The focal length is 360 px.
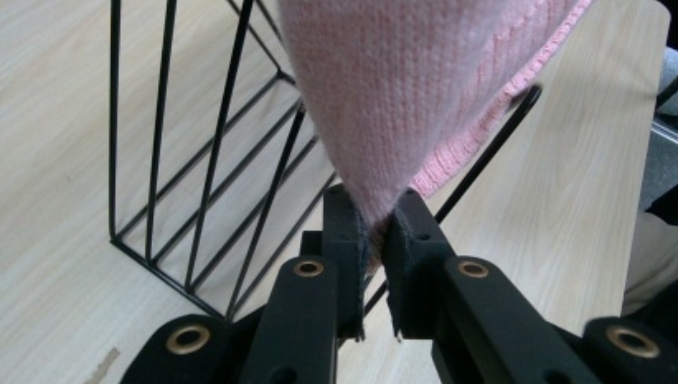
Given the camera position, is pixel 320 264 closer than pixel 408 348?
Yes

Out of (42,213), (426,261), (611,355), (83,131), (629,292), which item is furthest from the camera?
(629,292)

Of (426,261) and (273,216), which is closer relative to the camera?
(426,261)

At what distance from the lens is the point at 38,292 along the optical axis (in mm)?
224

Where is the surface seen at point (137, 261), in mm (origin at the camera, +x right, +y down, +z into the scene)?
(-134, 46, 237)

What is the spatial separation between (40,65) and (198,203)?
0.19 meters

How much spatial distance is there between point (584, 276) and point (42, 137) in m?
0.43

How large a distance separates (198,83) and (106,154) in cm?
9.6

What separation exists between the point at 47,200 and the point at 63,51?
0.14m

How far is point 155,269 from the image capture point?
0.23 m

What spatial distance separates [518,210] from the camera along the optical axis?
298mm

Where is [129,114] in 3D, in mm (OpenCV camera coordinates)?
(-171, -64, 290)

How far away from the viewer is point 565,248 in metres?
0.29

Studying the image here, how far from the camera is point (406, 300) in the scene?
7.6cm

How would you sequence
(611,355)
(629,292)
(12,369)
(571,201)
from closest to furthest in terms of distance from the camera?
(611,355) → (12,369) → (571,201) → (629,292)

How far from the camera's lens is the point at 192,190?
0.27 meters

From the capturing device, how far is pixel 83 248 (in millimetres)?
238

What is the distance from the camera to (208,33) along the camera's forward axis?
33.9cm

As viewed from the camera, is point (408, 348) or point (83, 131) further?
point (83, 131)

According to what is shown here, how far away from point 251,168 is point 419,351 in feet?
0.59

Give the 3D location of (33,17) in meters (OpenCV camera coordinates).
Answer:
(-0.275, -0.158, 0.319)

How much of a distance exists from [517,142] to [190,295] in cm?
30.0

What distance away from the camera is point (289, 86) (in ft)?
1.05
